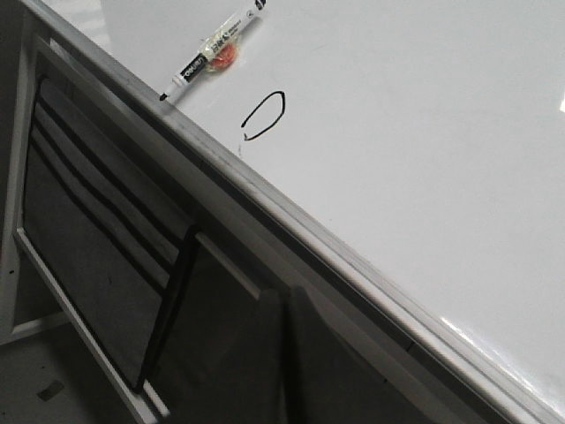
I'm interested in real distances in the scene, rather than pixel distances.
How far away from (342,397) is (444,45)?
0.345 m

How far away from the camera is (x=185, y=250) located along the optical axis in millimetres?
490

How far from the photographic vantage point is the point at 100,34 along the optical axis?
511mm

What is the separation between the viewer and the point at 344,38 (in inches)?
15.31

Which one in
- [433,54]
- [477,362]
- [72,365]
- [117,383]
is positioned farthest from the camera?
[72,365]

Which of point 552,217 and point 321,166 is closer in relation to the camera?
point 552,217

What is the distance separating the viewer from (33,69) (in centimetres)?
66.6

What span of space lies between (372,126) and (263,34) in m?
0.156

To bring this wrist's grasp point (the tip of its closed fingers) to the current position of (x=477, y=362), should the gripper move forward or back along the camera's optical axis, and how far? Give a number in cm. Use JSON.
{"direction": "forward", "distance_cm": 15.2}

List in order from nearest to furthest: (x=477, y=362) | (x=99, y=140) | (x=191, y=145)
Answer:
(x=477, y=362) < (x=191, y=145) < (x=99, y=140)

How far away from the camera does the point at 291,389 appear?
0.312 feet

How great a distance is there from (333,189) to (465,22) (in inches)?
6.76

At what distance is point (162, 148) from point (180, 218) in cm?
8.0

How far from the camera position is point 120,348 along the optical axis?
0.617 meters

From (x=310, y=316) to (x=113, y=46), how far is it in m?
0.492

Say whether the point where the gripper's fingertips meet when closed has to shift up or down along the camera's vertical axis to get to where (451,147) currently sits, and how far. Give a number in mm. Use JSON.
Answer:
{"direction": "up", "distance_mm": 73}

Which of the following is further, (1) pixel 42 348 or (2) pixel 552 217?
(1) pixel 42 348

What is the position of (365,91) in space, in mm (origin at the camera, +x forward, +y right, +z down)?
(363, 66, -93)

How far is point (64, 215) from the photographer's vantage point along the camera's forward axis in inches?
26.27

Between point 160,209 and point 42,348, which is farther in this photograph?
point 42,348

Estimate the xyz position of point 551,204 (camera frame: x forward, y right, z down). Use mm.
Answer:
(285, 173, 1)

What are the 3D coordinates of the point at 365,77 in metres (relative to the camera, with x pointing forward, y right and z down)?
(0.368, 0.067, -0.106)

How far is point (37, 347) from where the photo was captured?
1.077 meters

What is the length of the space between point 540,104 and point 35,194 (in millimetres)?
738

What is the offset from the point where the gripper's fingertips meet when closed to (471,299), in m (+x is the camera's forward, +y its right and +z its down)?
(0.166, 0.120, 0.031)

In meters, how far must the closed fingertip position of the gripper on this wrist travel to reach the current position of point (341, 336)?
0.260

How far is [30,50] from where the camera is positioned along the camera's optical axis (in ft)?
2.132
